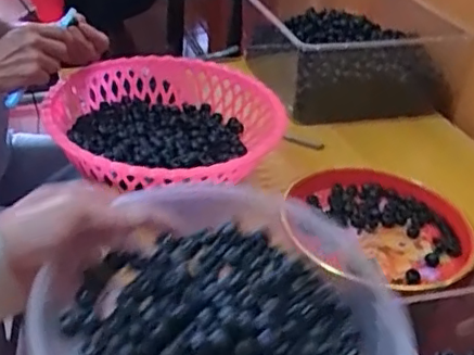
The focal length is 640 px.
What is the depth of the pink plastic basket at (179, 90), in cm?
86.1
